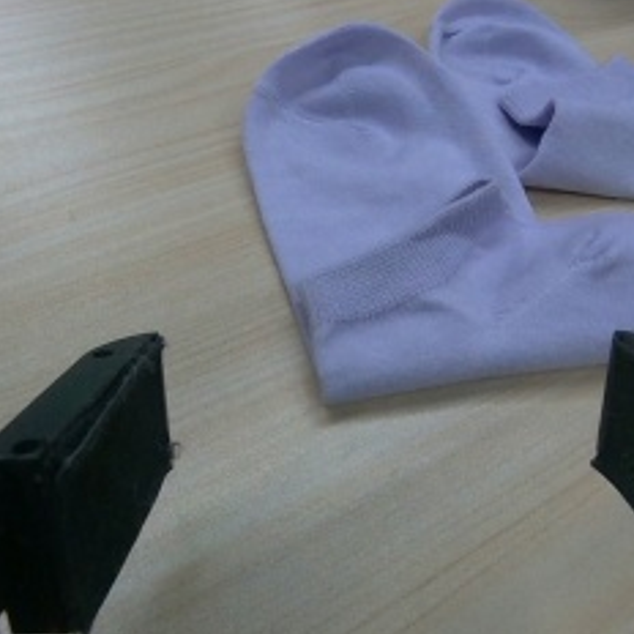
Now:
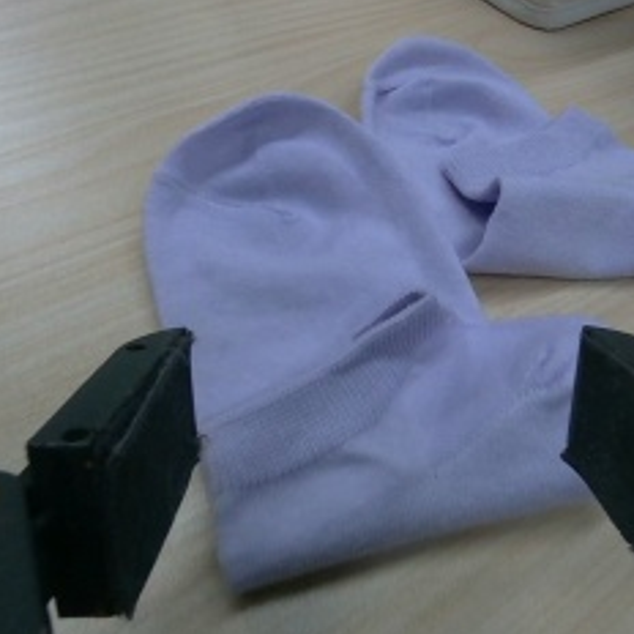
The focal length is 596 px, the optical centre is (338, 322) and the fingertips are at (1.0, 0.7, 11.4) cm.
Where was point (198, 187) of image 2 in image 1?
[288, 102]
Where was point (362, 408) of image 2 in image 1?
[435, 270]
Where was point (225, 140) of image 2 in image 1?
[313, 63]
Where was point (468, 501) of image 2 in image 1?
[525, 346]
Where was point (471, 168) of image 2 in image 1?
[526, 99]
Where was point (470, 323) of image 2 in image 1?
[524, 222]
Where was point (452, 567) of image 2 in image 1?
[506, 405]
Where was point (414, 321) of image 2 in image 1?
[481, 202]
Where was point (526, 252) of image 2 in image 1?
[574, 166]
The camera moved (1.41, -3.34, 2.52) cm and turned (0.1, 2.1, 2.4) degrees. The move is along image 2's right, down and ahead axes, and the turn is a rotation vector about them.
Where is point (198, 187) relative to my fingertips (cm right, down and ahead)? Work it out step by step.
Match in image 1: (288, 102)
Lens distortion: small
Without the rotation = (288, 102) rotated by (-0.1, -2.1, -2.4) degrees = (257, 105)
Shift in y = 105 − 187 = -82 px
Pixels from centre = 105 − 322 = -217 px
Depth = (focal length × move down − pixels from centre × move ahead) / shift = (596 × (-3.34) − (-217) × 2.52) / (-82) = (-1990.64 − (-546.84)) / (-82) = -1443.8 / (-82) = 17.6 cm
Right of the camera = (x − centre x) × depth / focal length = (198 − 338) × 17.6 / 596 = -4.1 cm
Down from the camera = (y − centre y) × depth / focal length = (187 − 322) × 17.6 / 596 = -4.0 cm
From the fingertips = (right, down, depth) − fingertips = (-4.1, -4.0, 17.6) − (1.0, 0.7, 11.4) = (-5.1, -4.7, 6.2) cm
Between the fingers? no
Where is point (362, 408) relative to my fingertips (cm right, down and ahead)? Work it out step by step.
Match in image 1: (435, 270)
Lens distortion: small
Without the rotation = (435, 270) rotated by (-0.1, -2.1, -2.4) degrees = (410, 268)
Shift in y = 268 − 408 = -140 px
Pixels from centre = 268 − 322 = -54 px
Depth = (focal length × move down − pixels from centre × move ahead) / shift = (596 × (-3.34) − (-54) × 2.52) / (-140) = (-1990.64 − (-136.08)) / (-140) = -1854.56 / (-140) = 13.2 cm
Right of the camera = (x − centre x) × depth / focal length = (362 − 338) × 13.2 / 596 = 0.5 cm
Down from the camera = (y − centre y) × depth / focal length = (408 − 322) × 13.2 / 596 = 1.9 cm
From the fingertips = (right, down, depth) − fingertips = (0.5, 1.9, 13.2) − (1.0, 0.7, 11.4) = (-0.5, 1.2, 1.8) cm
Between the fingers? maybe
